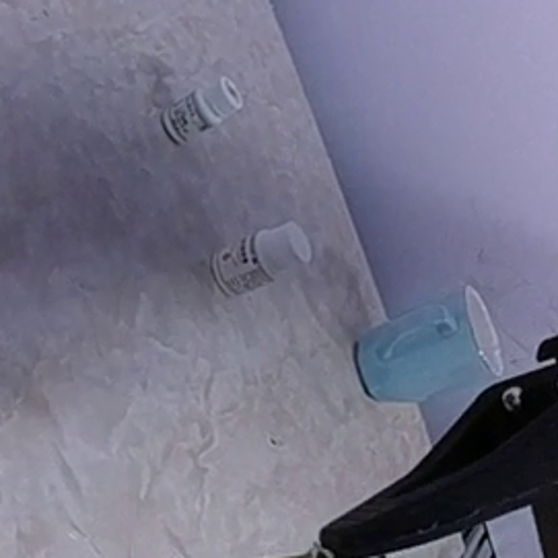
Is the small white bottle @ [252, 264] less than 0.06 metres wide from edge to edge? Yes or no? Answer: yes
When the pale blue mug @ [439, 349] is moved to the small white bottle @ [252, 264], does it go right or left in the photo? Answer: left
Which way does the small white bottle @ [252, 264] have to go in the picture to reach the pale blue mug @ [439, 349]? Up or down? Answer: down
